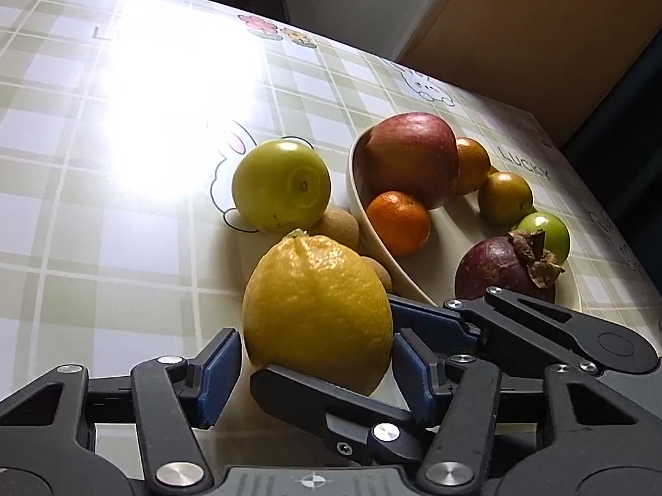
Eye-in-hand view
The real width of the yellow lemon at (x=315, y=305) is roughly 49 millimeters.
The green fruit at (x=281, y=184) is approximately 47 millimeters in width.
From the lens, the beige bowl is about 296 millimeters away.
